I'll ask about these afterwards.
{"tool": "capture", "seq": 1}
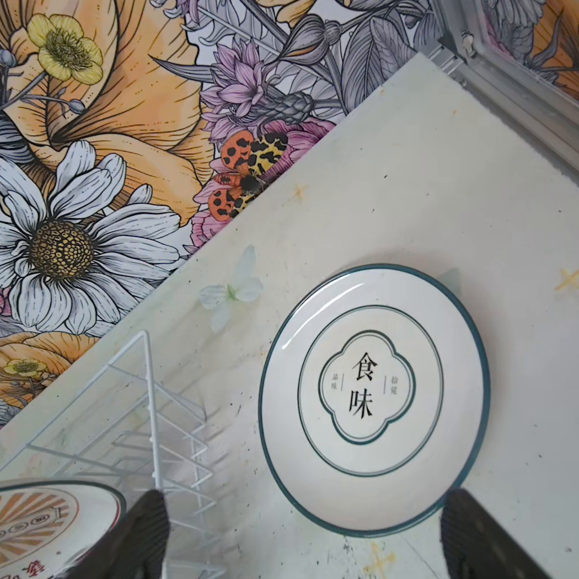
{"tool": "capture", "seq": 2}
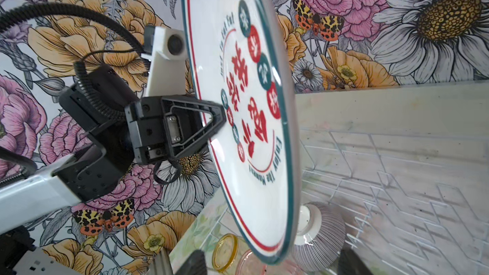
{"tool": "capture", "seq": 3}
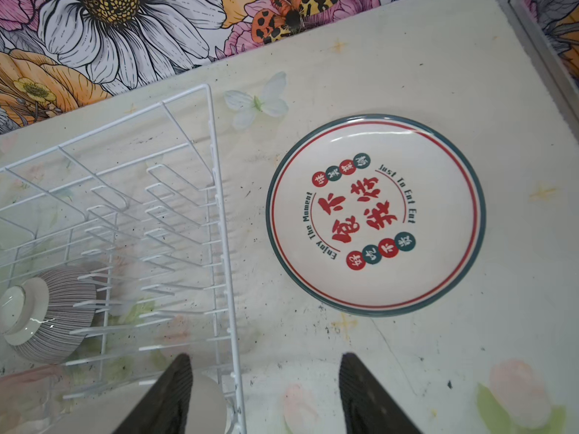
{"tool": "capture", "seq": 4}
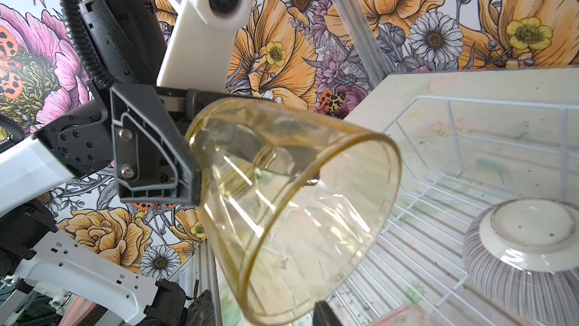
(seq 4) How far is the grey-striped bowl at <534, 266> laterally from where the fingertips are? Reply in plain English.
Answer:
Best guess: 223 millimetres to the right.
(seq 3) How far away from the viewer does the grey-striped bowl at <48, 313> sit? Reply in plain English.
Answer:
That's 280 millimetres.
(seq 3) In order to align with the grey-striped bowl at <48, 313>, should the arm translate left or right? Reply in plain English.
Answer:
Left, judging by the image.
